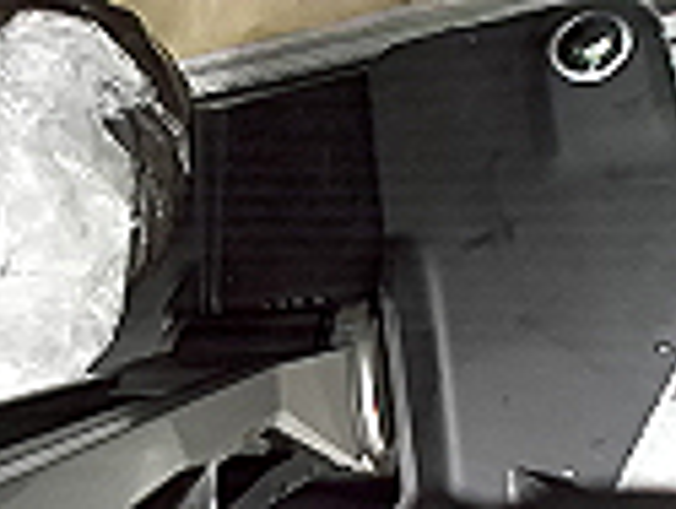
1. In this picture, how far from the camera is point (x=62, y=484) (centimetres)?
11.8 centimetres
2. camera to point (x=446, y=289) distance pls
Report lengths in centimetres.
40.8 centimetres
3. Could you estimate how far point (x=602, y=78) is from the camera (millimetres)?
393 millimetres
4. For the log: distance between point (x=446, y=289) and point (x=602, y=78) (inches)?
7.9 inches
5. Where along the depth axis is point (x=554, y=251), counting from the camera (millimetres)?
395 millimetres
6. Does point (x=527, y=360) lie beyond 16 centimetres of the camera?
Yes
